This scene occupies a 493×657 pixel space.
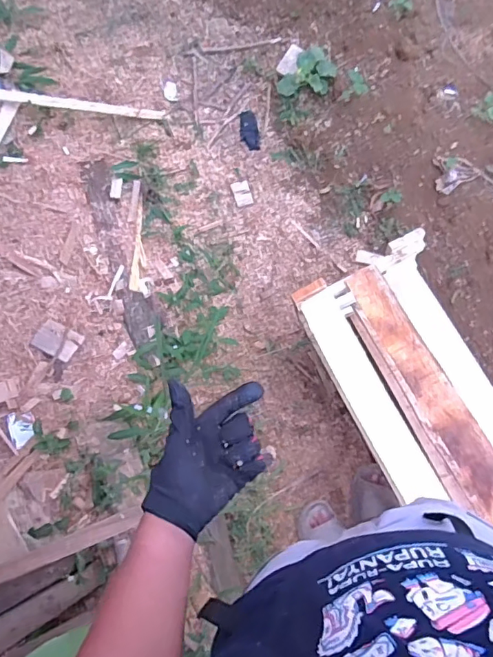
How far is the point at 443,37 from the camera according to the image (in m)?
1.565

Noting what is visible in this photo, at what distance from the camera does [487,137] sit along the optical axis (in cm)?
146.9

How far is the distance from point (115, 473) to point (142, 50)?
1426 millimetres

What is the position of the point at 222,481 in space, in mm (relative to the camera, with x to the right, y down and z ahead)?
(-27, 170, 544)

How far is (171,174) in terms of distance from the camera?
1641 millimetres

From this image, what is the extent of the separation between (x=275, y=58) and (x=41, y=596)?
66.07 inches

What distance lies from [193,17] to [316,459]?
157.3 centimetres

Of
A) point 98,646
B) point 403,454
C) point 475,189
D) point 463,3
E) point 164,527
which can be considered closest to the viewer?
point 98,646

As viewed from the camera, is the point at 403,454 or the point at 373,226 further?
the point at 373,226

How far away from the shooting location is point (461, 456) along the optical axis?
1.066 m

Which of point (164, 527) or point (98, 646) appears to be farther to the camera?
point (164, 527)

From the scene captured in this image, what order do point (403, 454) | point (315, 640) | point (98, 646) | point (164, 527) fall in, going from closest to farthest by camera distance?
point (315, 640)
point (98, 646)
point (164, 527)
point (403, 454)

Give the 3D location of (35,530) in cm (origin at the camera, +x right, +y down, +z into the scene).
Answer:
(-47.4, 45.4, 109.7)

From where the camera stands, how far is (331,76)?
1609 millimetres

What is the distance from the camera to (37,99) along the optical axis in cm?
148.0

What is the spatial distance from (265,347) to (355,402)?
0.426 m

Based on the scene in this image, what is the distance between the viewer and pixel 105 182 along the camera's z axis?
1515 millimetres

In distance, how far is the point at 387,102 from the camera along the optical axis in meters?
1.545

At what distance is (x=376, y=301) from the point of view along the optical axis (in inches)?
46.09

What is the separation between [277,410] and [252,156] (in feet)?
2.822

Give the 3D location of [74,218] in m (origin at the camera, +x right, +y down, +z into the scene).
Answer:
(-0.508, -0.325, 1.443)

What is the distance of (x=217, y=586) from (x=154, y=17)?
182.2 centimetres
